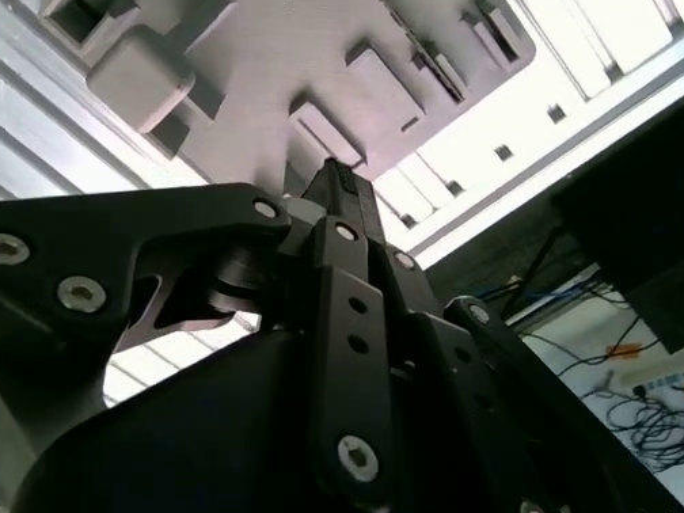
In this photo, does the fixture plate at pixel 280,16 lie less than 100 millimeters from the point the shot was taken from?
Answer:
no
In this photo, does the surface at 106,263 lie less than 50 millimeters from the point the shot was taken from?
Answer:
no
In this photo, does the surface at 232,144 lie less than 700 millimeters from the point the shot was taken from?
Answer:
yes
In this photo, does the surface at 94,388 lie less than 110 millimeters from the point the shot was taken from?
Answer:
yes
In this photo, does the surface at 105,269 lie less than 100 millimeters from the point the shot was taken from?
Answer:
yes
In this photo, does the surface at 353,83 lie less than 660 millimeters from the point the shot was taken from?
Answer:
yes
